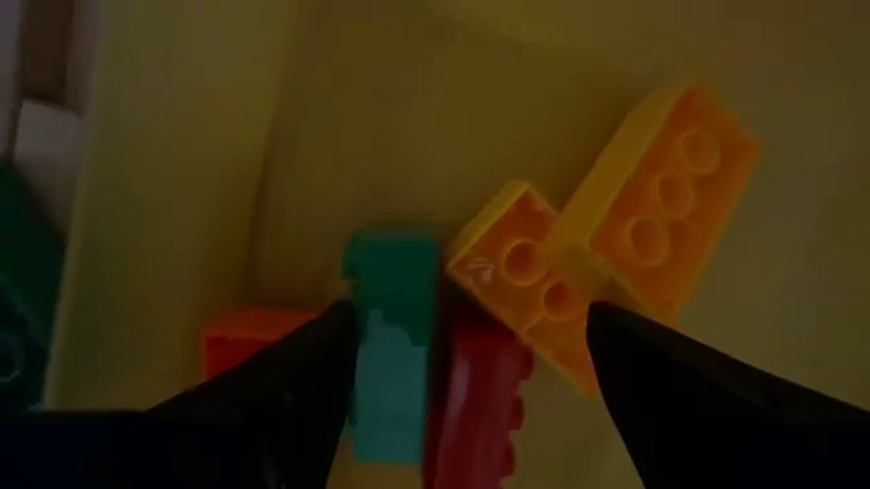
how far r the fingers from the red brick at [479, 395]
0.024 meters.
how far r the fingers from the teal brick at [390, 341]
0.022 meters.
